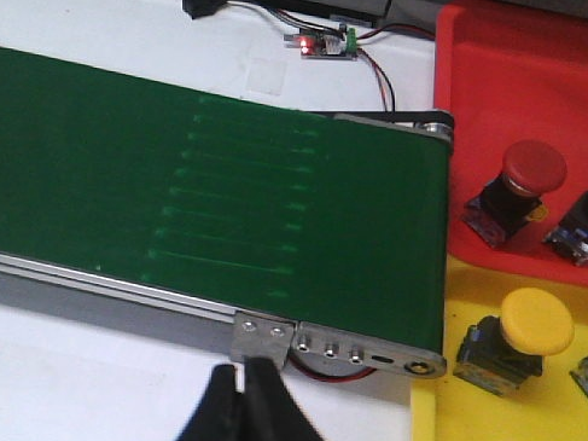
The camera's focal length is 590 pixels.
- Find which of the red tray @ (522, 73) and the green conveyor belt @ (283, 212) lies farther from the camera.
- The red tray.
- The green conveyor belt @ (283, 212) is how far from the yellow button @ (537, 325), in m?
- 0.147 m.
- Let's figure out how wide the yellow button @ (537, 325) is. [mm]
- 36 mm.
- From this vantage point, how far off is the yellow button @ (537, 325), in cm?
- 31.0 cm.
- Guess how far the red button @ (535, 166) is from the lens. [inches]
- 14.2 in.
